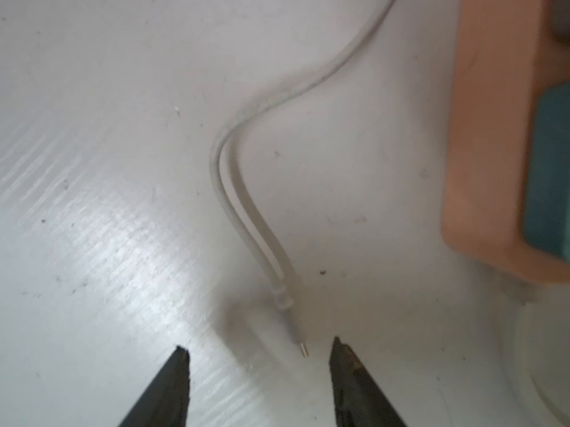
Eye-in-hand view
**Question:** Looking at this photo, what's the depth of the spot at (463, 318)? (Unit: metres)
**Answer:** 0.131m from the camera.

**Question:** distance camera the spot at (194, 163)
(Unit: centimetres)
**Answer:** It's roughly 10.5cm from the lens.

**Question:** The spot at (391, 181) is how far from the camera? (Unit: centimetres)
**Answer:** About 11.6cm from the camera.

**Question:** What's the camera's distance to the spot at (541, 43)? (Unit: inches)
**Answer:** The camera is 3.2in from the spot at (541, 43).

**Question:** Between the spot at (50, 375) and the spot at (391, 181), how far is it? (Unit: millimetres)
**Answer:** My estimate is 151mm.

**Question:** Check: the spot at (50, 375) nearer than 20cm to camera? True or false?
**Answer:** true

